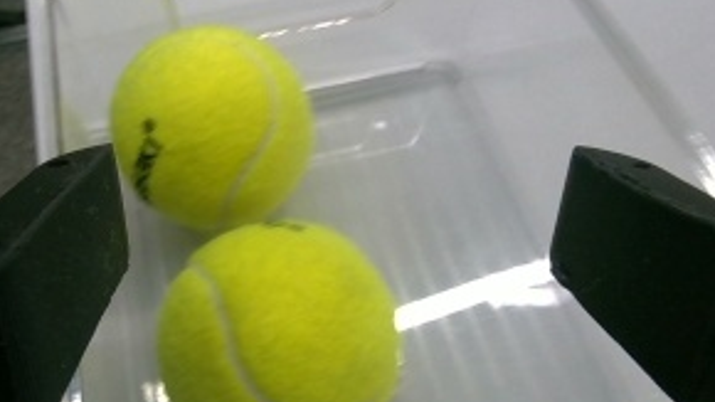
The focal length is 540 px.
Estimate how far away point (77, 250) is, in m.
0.08
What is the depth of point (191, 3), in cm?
25.5
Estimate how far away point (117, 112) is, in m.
0.17
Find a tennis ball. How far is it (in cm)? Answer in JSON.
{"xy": [277, 339], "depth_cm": 12.8}
